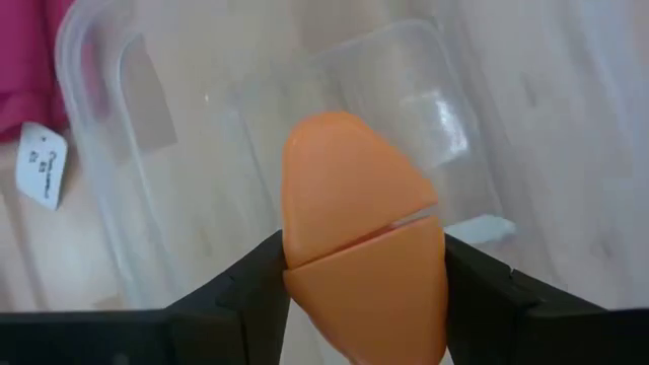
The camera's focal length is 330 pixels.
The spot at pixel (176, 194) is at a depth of 7.4 inches.
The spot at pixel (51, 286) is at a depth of 8.2 inches.
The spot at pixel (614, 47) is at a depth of 5.6 inches.
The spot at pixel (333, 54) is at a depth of 6.6 inches.
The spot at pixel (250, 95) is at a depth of 7.0 inches.
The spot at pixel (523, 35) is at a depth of 5.9 inches.
